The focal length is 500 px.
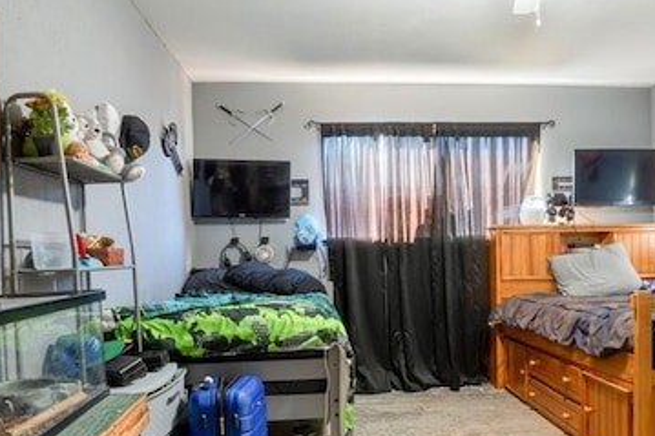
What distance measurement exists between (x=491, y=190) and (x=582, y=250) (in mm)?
868

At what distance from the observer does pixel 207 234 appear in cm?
421

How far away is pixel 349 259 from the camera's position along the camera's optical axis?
4008mm

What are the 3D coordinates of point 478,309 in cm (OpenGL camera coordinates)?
(126, -76, -397)

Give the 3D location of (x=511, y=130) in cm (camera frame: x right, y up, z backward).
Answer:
(156, 72, -417)

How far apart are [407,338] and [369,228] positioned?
3.08 ft

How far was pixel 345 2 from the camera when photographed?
2913mm

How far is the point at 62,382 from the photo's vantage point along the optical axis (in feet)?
4.61

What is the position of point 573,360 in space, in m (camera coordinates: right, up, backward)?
(1.42, -0.82, -2.69)

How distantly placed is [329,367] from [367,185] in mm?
2161

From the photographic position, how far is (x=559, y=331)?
2.74 metres

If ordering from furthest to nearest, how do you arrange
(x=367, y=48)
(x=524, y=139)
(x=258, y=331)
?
(x=524, y=139) → (x=367, y=48) → (x=258, y=331)

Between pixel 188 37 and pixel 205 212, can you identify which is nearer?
pixel 188 37

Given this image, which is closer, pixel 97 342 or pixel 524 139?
pixel 97 342

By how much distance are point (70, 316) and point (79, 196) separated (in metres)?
0.82

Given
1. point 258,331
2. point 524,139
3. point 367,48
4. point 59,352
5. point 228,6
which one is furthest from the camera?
point 524,139

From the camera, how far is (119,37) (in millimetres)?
2737

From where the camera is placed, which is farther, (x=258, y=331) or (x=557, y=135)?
(x=557, y=135)

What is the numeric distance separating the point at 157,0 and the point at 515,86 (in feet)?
9.39

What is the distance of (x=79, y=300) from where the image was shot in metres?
1.50

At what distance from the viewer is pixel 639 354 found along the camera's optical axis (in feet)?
6.86

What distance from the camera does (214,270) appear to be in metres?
3.88

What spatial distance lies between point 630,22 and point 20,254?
3.46 metres
